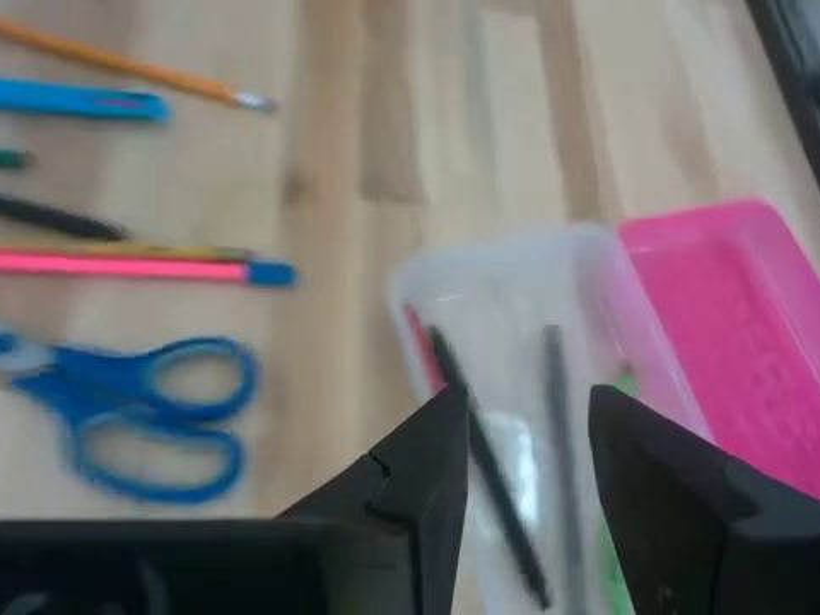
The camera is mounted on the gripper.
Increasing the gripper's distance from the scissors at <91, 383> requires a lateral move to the right.
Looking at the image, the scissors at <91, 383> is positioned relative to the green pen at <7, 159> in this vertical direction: down.
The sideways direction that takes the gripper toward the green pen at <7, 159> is left.
